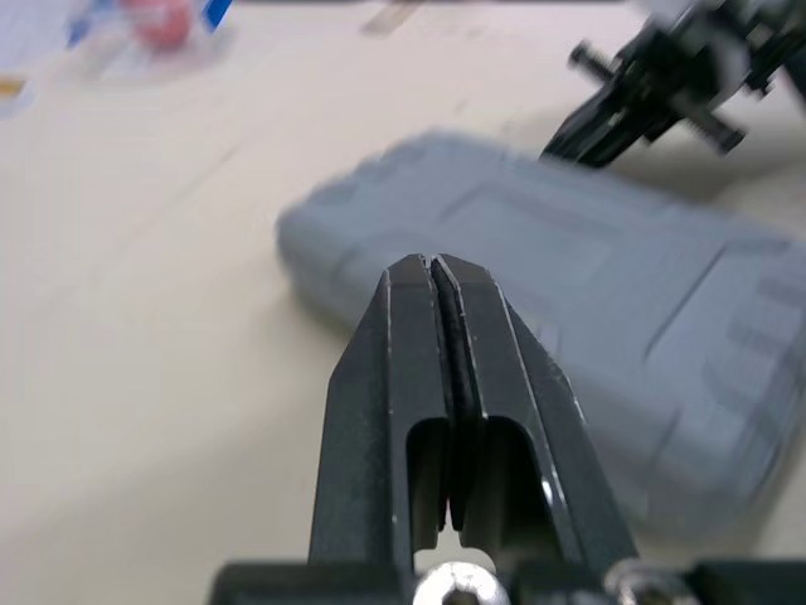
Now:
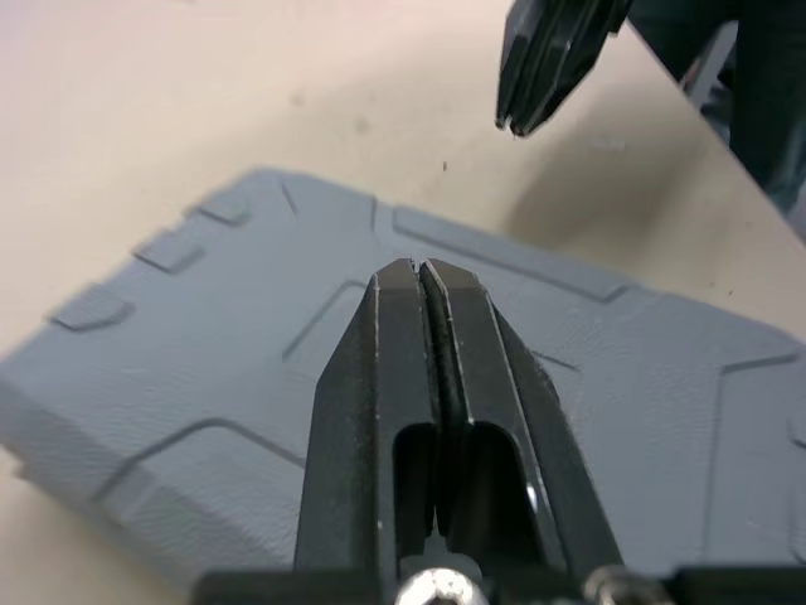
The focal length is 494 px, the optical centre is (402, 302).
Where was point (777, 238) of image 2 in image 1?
out of view
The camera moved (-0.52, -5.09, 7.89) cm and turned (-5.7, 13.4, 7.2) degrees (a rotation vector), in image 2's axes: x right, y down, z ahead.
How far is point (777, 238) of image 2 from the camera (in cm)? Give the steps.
In image 1: out of view, so can't triangulate
Depth ≈ 24.1 cm
